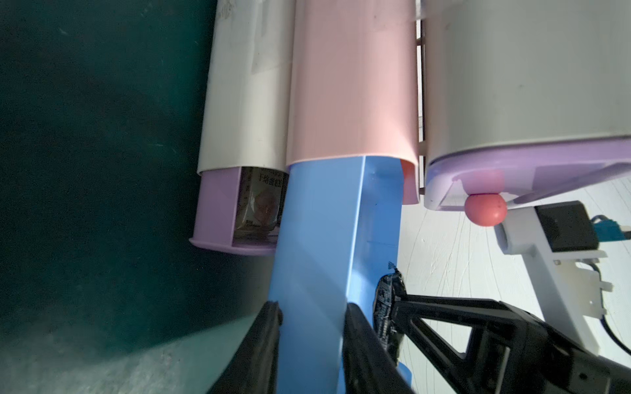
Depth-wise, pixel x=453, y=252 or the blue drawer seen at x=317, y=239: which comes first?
I'd say the blue drawer seen at x=317, y=239.
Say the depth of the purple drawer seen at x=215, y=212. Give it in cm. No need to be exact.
The camera is 12 cm from the purple drawer seen at x=215, y=212.
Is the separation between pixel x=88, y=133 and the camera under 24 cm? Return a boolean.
true
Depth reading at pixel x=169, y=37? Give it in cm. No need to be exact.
I'd estimate 15 cm.
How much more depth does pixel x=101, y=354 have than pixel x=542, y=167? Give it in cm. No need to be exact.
Pixel x=101, y=354 is farther by 3 cm.
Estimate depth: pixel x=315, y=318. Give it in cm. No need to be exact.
8 cm, roughly.
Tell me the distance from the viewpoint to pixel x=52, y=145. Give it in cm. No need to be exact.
That's 10 cm.
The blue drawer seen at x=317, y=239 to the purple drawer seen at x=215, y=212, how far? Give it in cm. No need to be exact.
Estimated: 7 cm.
